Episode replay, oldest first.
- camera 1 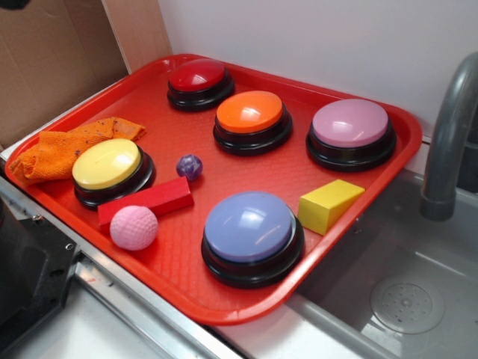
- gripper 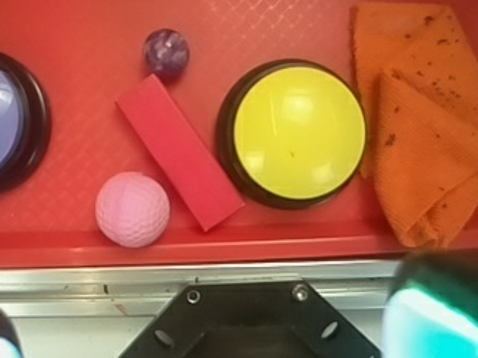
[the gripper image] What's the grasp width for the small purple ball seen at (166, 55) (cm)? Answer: ~2.7 cm.
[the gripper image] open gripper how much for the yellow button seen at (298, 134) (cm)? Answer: ~8.2 cm.
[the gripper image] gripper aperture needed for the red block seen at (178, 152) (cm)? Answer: ~2.7 cm.
